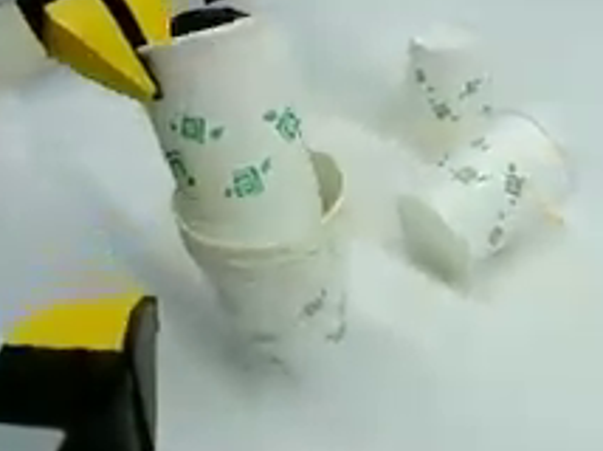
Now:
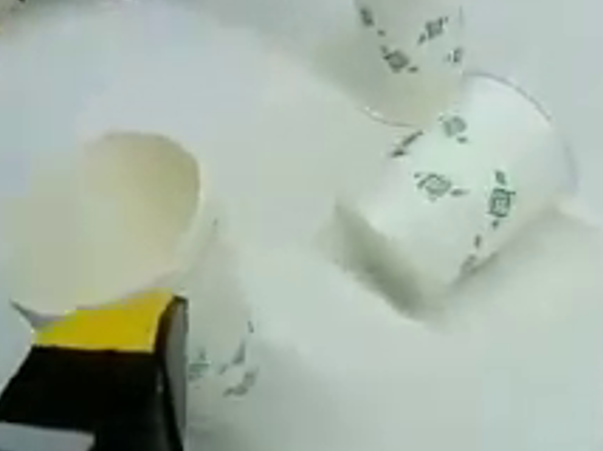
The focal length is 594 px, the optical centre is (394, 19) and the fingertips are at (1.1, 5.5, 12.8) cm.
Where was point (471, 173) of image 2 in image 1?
[491, 166]
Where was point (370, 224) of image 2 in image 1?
[428, 205]
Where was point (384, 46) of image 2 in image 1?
[432, 99]
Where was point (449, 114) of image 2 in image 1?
[477, 137]
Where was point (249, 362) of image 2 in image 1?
[328, 316]
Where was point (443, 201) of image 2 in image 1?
[473, 184]
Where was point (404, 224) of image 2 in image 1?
[453, 204]
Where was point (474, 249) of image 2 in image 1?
[499, 222]
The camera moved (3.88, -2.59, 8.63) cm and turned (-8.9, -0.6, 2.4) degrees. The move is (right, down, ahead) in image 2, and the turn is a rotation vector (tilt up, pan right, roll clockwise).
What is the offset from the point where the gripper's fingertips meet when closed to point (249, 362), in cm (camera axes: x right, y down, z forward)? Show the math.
Match in image 1: (328, 316)
Lens distortion: too large to triangulate
Depth by eye: about 18.9 cm
Right of the camera: about -5.4 cm
Down from the camera: about 12.7 cm
Offset = (right, down, depth) - fingertips = (-5.4, 12.7, 18.9) - (1.1, 5.5, 12.8) = (-6.5, 7.2, 6.1) cm
Between the fingers? no
